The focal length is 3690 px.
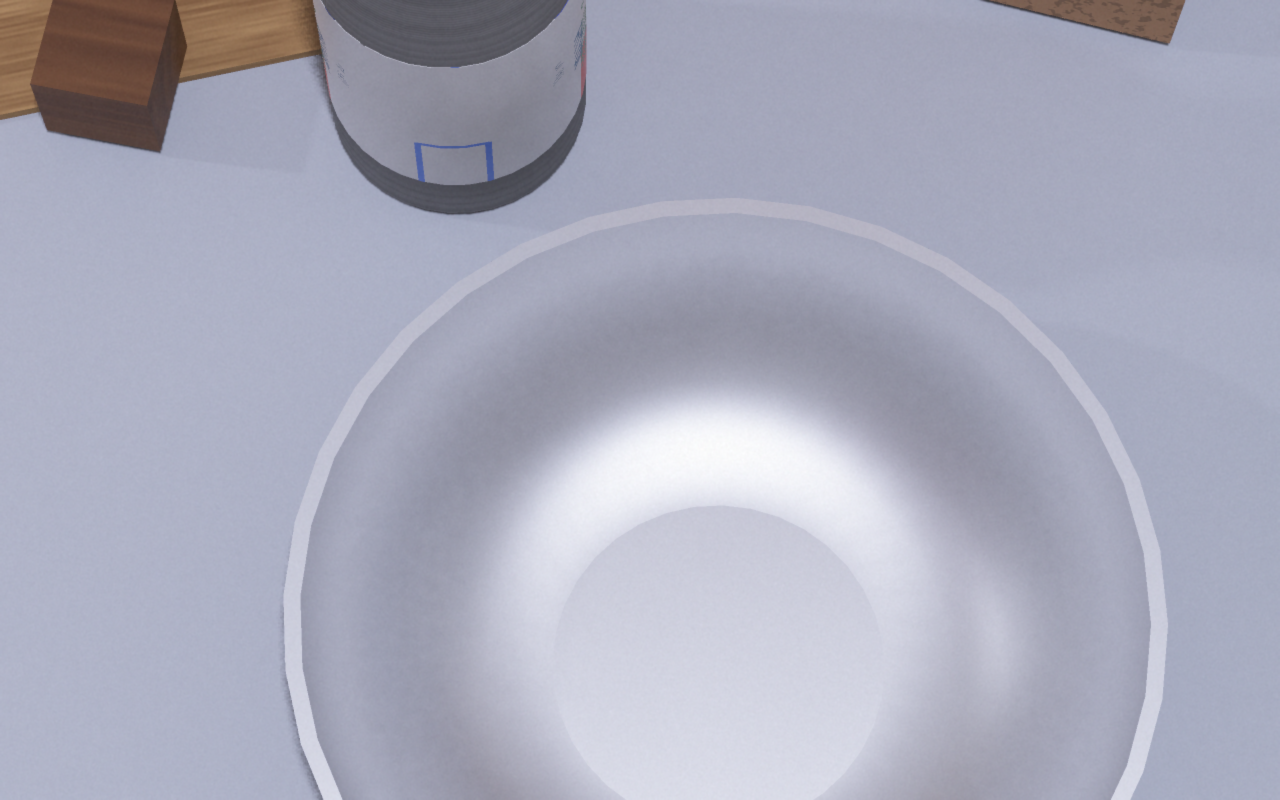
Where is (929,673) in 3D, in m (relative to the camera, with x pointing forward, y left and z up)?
(0.692, -0.054, -0.051)

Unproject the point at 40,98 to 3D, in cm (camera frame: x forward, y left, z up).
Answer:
(71.0, 11.5, 5.8)

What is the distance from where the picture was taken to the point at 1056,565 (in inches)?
26.91

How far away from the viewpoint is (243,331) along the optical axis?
0.716 meters

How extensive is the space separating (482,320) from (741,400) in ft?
0.180

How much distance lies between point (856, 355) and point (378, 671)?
0.355ft

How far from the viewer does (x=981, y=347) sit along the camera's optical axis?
2.245 ft

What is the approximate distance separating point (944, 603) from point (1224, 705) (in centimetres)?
5.6

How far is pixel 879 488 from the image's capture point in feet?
2.301

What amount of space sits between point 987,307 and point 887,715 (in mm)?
79

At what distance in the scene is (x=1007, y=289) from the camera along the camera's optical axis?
0.721 meters

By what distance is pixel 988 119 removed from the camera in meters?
0.732

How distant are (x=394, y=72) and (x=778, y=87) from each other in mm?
103

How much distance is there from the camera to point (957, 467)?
27.37 inches

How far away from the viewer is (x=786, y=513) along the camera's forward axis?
2.302 ft

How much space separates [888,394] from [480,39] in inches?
4.37

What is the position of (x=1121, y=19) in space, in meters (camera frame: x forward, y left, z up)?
(0.730, -0.095, 0.075)

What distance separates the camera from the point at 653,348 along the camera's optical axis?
2.296 feet
